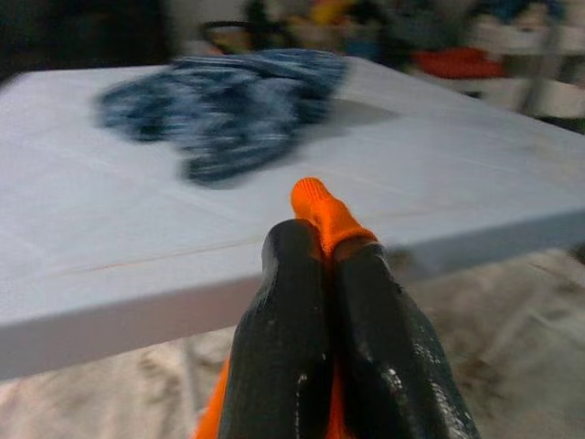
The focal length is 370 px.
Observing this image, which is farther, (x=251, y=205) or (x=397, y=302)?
(x=251, y=205)

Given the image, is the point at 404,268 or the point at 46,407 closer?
the point at 404,268

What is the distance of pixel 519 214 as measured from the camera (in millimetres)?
347

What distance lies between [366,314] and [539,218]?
35.9 centimetres

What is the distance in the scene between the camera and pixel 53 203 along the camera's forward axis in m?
0.343

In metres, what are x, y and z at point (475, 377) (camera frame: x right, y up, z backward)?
(0.489, -0.428, -0.999)

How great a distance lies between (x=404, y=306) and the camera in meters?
0.063

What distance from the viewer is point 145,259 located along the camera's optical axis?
27.2 centimetres

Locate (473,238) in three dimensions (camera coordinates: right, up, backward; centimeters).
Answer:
(15.5, -1.7, -32.1)

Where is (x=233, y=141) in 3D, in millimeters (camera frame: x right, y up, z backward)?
(-66, 84, -407)

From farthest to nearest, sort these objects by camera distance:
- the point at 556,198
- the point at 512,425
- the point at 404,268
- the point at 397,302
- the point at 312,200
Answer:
the point at 512,425 → the point at 556,198 → the point at 404,268 → the point at 312,200 → the point at 397,302

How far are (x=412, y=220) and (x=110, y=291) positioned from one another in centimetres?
24.4

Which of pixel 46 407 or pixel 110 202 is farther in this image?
pixel 46 407

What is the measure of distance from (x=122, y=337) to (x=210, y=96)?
0.300 m

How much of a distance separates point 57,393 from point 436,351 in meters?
1.217

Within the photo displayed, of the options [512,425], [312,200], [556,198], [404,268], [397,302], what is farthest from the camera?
[512,425]

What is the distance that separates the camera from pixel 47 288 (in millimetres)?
247

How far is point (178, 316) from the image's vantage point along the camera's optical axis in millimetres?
251

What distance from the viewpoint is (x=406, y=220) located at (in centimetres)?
32.5

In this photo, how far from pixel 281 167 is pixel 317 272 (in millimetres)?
335

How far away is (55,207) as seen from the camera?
13.24 inches

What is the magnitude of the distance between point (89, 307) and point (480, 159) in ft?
1.404

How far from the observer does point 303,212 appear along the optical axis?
0.107 meters
